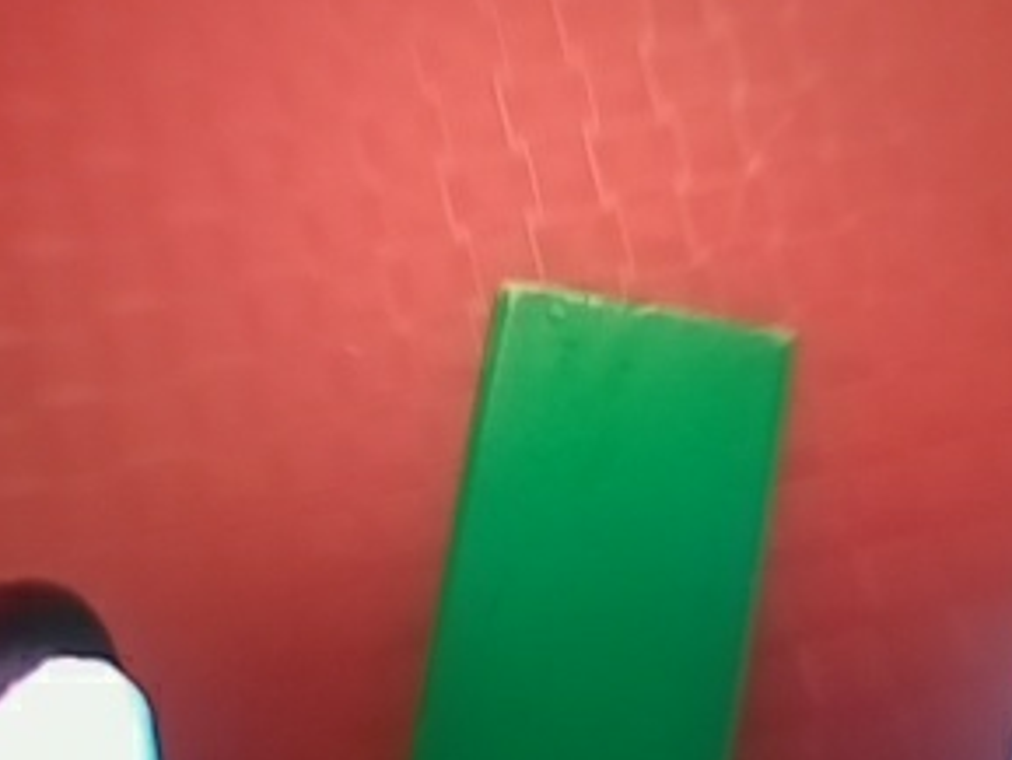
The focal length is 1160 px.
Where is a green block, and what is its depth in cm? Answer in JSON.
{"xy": [597, 632], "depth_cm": 11.2}
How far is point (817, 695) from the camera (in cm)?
12.5
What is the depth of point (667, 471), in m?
0.114
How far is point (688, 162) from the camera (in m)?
0.133
